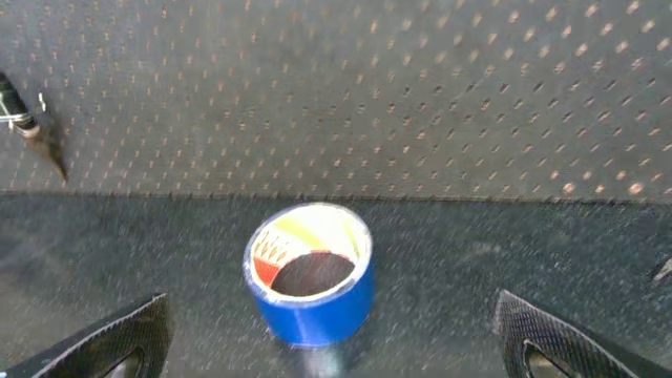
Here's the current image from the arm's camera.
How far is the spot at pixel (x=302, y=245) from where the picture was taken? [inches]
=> 10.9 inches
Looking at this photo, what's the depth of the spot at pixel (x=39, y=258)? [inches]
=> 13.0 inches
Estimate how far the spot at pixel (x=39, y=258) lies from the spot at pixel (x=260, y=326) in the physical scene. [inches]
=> 9.9 inches
